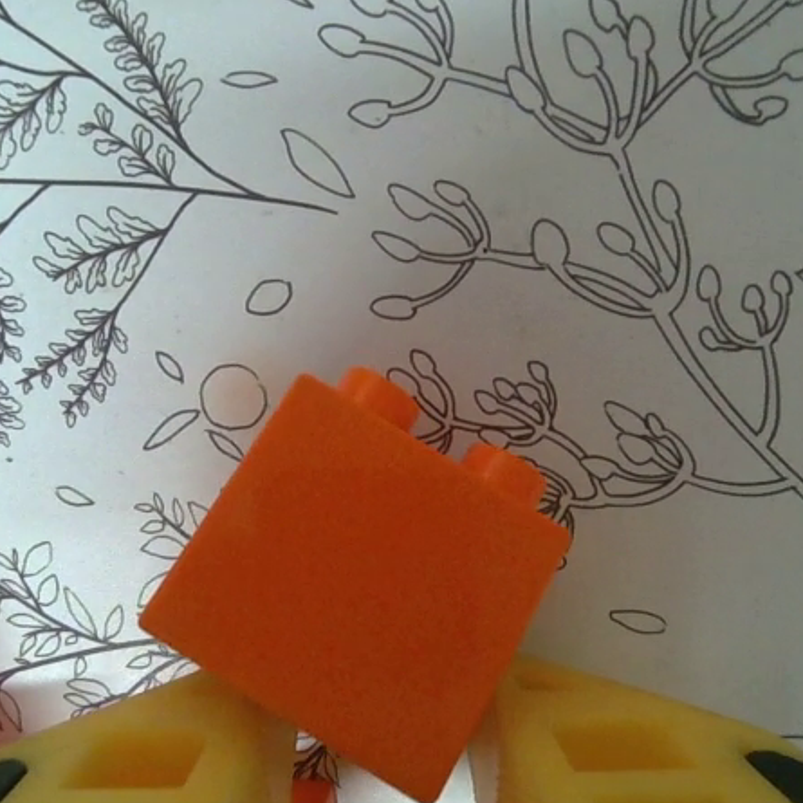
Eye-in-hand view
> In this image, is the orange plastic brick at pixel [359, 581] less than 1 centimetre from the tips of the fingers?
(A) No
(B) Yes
A
